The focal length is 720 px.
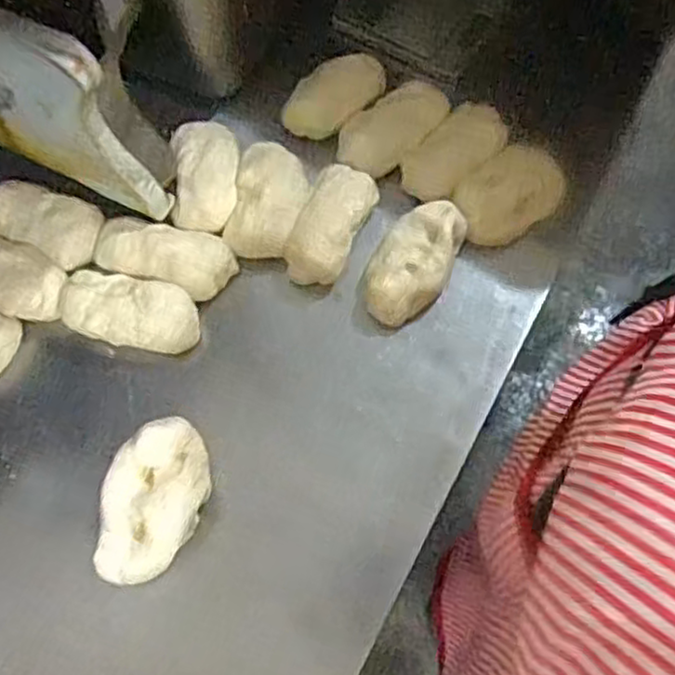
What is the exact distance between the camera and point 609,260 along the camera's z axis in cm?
141.2

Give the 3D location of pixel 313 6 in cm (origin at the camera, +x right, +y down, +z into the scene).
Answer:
(-2.1, -29.9, 64.8)

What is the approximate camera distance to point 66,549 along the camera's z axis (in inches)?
19.56

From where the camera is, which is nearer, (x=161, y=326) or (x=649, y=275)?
(x=161, y=326)

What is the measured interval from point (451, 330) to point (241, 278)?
0.160 m

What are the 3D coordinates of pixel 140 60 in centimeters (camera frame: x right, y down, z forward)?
(-15.6, -21.9, 57.1)

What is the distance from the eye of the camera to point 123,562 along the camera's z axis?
17.75 inches

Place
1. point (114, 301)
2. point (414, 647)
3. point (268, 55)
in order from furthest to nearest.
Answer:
point (414, 647) > point (268, 55) > point (114, 301)

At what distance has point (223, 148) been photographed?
54.3 centimetres

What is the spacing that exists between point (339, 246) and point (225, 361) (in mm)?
117

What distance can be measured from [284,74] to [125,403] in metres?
0.340

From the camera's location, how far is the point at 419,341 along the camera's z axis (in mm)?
523

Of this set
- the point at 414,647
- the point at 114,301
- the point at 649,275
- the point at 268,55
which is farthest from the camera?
the point at 649,275

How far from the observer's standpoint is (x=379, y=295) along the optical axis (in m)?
0.506

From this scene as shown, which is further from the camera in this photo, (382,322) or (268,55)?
(268,55)

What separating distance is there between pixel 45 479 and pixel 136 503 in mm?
99

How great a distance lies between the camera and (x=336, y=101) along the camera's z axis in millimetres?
569

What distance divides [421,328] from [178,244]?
18.8cm

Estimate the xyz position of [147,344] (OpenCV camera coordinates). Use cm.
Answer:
(-13.5, 0.5, 51.1)

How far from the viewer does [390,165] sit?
56.2 centimetres

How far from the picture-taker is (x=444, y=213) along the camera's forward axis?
0.518 m

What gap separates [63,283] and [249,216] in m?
0.141

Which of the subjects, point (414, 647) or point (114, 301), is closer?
point (114, 301)
